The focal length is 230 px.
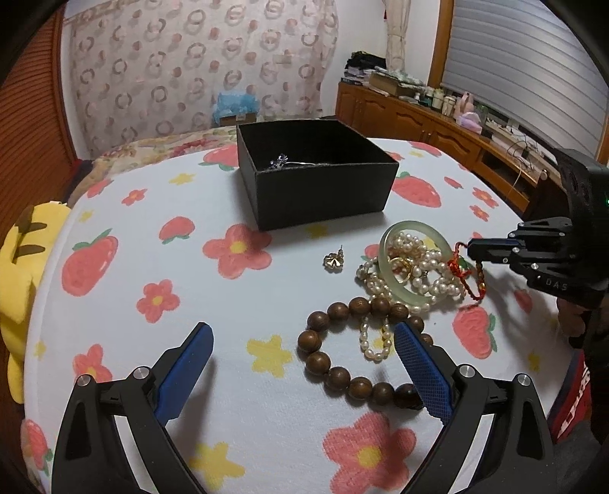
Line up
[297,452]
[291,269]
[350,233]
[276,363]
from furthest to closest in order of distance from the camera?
[350,233] > [291,269] > [276,363] > [297,452]

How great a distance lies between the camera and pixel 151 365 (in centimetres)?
11.1

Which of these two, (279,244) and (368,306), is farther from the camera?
(279,244)

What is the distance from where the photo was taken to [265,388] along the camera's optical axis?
114 millimetres

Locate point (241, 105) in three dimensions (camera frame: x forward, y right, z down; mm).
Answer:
(1589, -518, -1277)

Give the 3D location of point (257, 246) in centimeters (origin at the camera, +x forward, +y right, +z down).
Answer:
(18.3, -3.7, -1.0)

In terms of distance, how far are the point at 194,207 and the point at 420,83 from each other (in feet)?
6.304

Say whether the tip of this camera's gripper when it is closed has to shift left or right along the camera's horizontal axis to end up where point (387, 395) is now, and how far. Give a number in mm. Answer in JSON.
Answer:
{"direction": "right", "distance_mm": 45}

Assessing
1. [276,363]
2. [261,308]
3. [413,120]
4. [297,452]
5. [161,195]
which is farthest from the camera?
[413,120]

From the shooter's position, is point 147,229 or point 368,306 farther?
point 147,229

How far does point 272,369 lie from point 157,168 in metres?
0.307

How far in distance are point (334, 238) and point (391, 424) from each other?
14.8cm

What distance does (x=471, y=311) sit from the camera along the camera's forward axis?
155 mm

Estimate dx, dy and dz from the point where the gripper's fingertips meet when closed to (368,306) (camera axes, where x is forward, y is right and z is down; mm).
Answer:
(11, 41, -5)

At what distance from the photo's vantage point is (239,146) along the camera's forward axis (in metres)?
0.223

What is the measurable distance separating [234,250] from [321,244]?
0.229 feet

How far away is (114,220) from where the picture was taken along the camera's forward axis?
19.2 centimetres

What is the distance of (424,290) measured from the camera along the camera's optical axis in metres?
0.158

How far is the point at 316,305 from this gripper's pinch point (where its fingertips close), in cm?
2.4

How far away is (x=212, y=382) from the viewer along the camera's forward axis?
0.112 metres

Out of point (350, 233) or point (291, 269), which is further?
point (350, 233)

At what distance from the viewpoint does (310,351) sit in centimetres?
12.5

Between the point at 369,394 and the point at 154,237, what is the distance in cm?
20.7

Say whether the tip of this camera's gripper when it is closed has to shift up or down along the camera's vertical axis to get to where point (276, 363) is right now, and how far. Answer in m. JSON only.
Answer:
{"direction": "down", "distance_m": 0.025}

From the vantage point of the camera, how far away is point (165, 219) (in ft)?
0.646

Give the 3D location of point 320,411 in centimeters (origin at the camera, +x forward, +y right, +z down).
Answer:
(10.8, 0.9, 8.3)

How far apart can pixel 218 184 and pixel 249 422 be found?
23.0 cm
